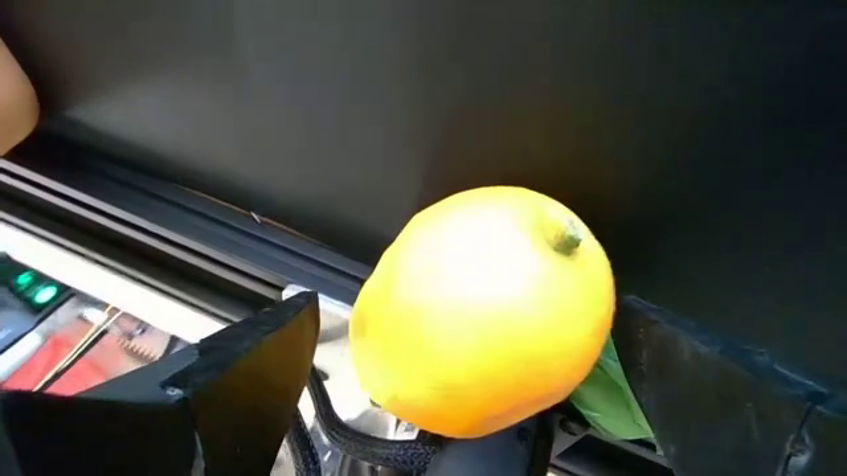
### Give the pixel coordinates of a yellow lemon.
(483, 324)

